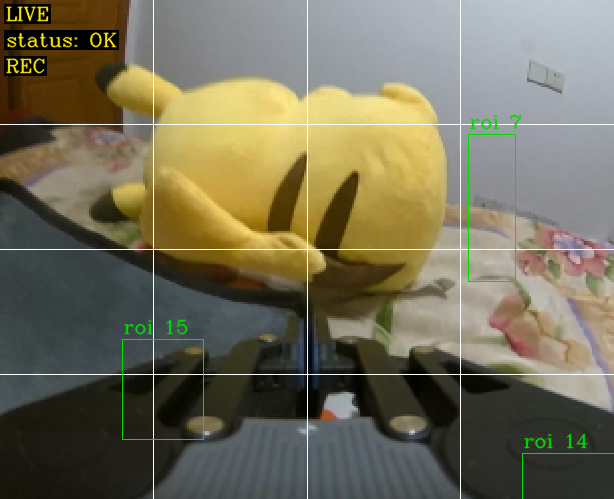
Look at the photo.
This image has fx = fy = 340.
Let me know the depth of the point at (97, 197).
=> Roughly 54.1 cm.
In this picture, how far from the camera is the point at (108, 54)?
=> Depth: 134.3 cm.
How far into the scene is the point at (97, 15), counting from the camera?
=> The point at (97, 15) sits about 115.9 cm away.
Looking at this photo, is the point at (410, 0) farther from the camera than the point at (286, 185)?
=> Yes.
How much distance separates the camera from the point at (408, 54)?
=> I'd say 115.6 cm.
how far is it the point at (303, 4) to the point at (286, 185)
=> It comes to 124.2 cm.
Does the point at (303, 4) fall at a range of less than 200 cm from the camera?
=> Yes.
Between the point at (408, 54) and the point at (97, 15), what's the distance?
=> About 146.2 cm.
